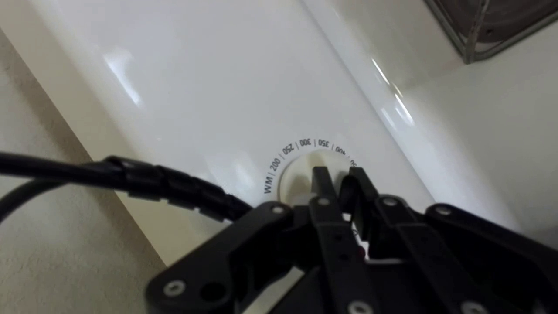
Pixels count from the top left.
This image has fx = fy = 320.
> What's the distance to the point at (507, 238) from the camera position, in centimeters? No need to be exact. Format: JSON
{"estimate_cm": 11}
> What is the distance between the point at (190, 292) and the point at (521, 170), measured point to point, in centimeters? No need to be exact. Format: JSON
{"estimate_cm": 34}
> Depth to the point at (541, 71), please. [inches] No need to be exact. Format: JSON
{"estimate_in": 11}
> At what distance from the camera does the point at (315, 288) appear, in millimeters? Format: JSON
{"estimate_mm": 84}
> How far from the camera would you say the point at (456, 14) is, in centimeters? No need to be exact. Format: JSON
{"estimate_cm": 29}
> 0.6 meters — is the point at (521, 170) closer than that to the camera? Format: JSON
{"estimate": true}
